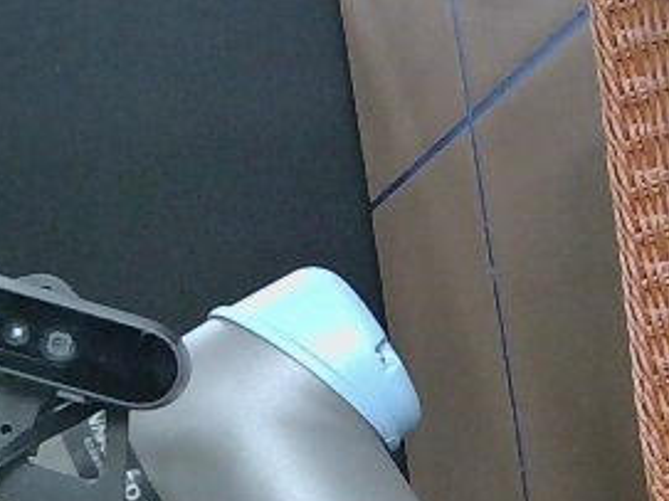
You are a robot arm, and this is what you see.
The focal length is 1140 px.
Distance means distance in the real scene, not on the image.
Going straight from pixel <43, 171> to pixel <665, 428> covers 1.0 metres.
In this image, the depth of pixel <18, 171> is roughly 1.4 metres.
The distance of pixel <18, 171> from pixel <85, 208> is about 0.1 metres.
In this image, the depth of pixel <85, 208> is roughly 1.4 metres.
